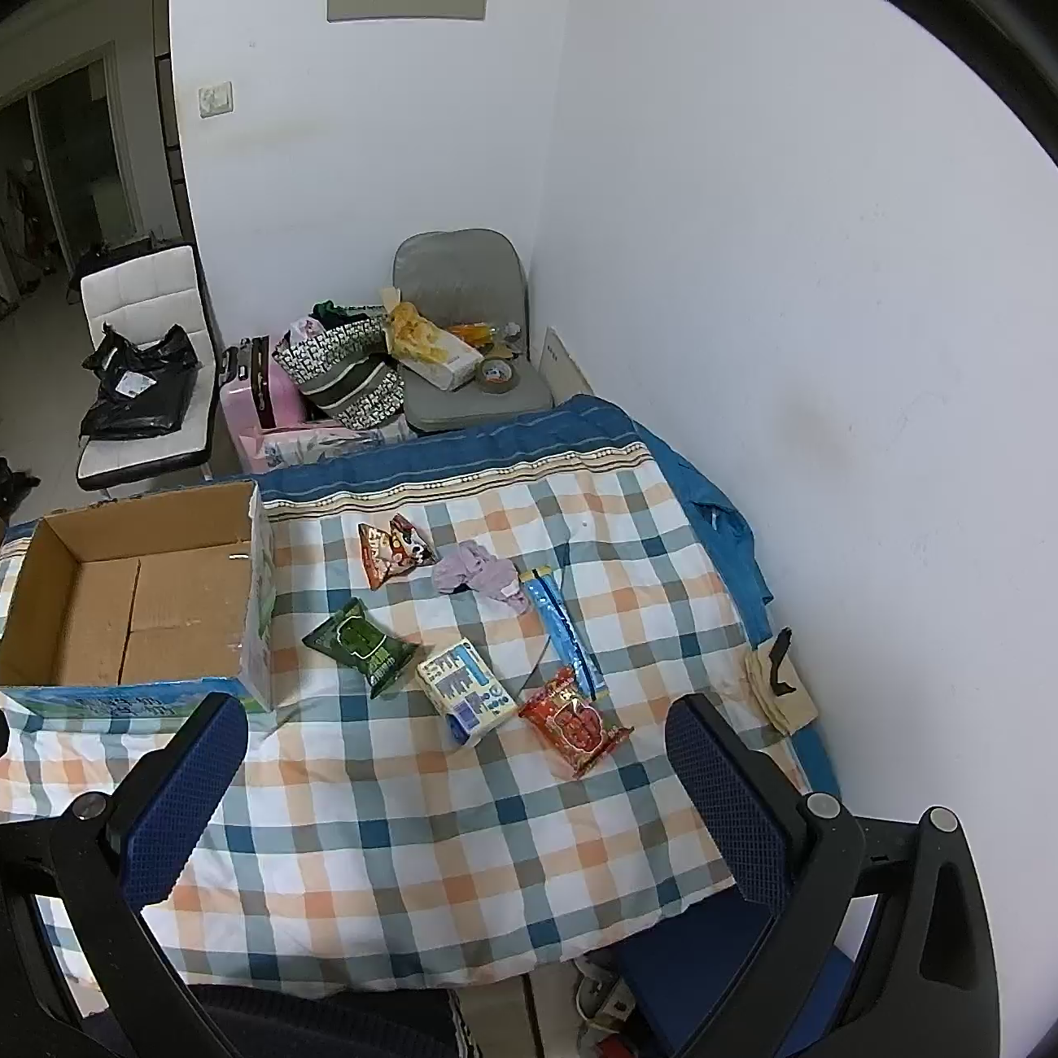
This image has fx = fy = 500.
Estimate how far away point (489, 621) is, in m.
0.59
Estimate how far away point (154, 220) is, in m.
2.82
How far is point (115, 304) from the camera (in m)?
1.11
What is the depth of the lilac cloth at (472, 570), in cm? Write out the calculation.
Physical span ≈ 9.7 cm
Edges: (438, 562), (518, 582)
Span in pixels = √((518 - 438)² + (582 - 562)²) = 82 px
Distance = focal length × physical span / span in pixels = 500 × 9.7 / 82 = 59.1 cm
